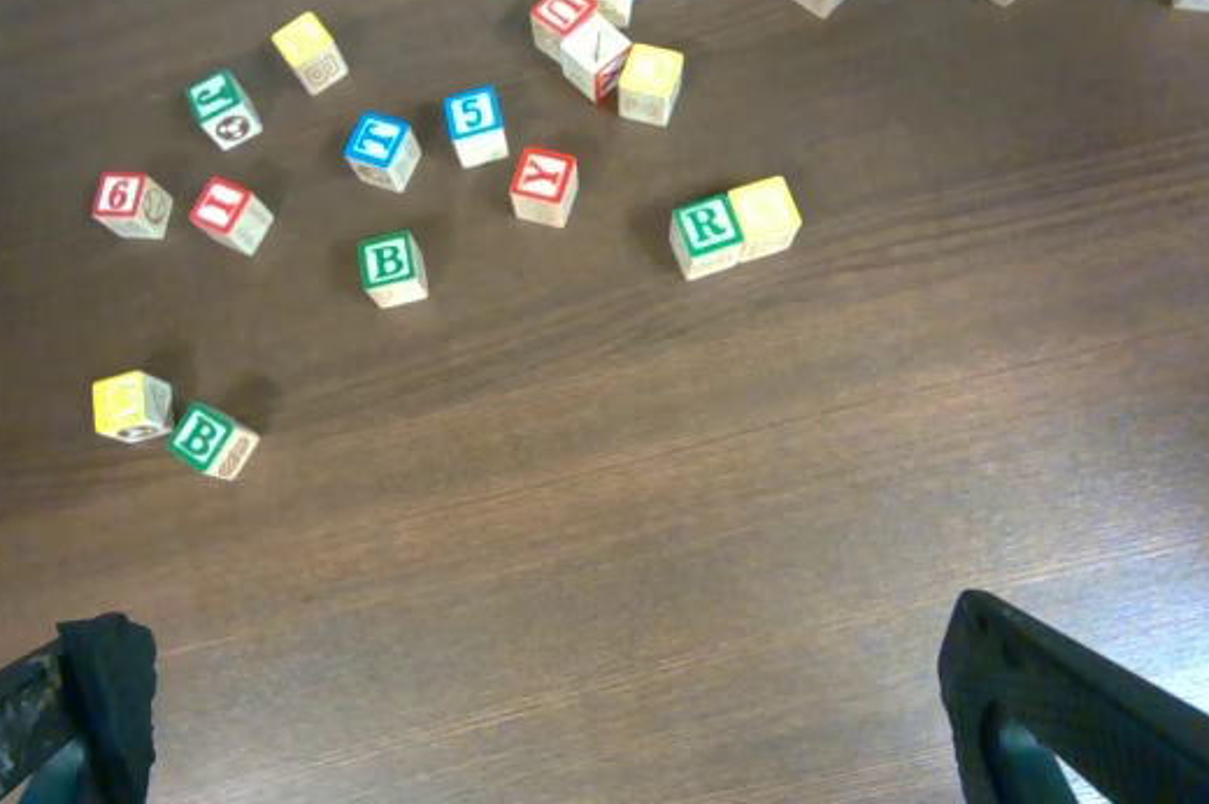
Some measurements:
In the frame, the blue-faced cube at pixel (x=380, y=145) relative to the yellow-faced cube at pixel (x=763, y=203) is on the left.
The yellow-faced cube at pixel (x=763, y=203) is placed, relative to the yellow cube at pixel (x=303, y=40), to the right in this shot.
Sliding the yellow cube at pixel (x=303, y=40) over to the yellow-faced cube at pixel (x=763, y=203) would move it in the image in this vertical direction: down.
